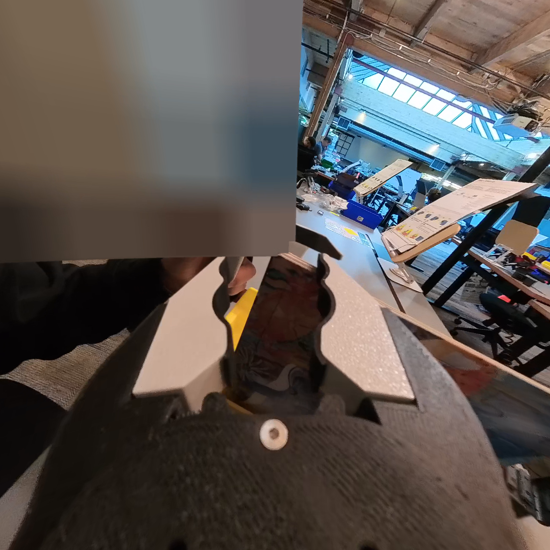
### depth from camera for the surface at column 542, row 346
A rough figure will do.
209 cm

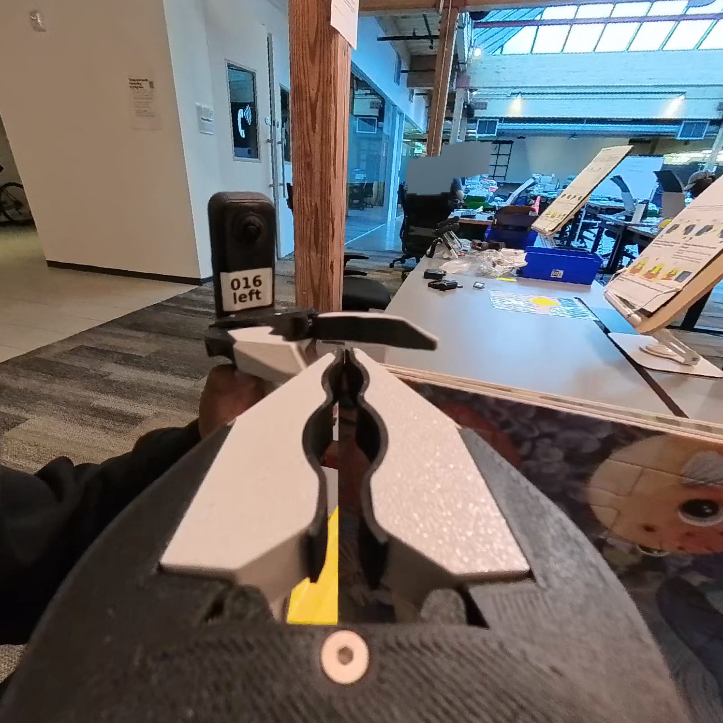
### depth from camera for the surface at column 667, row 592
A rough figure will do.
15 cm

